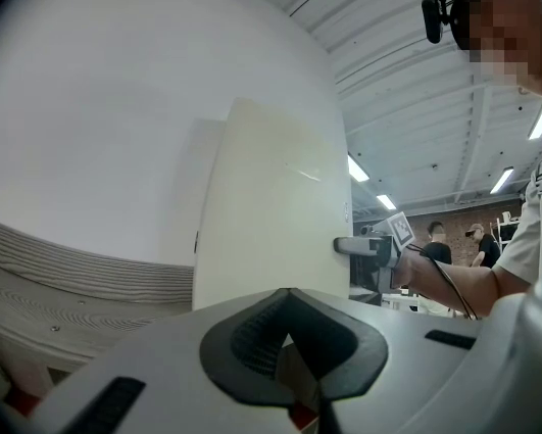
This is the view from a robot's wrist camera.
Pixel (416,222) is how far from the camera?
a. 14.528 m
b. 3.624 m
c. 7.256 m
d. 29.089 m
b. 3.624 m
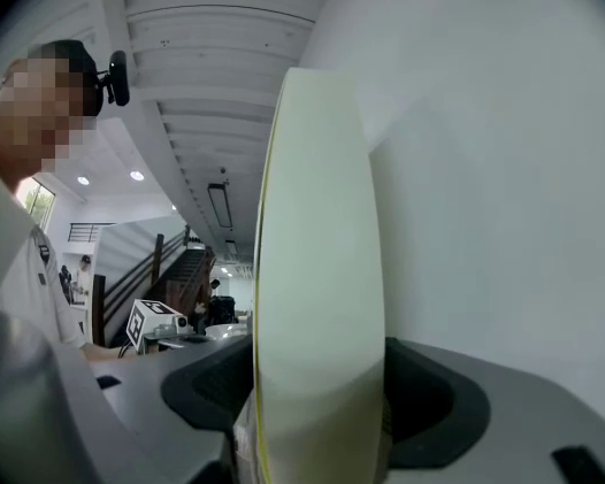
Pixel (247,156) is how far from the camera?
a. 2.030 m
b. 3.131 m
a. 2.030 m
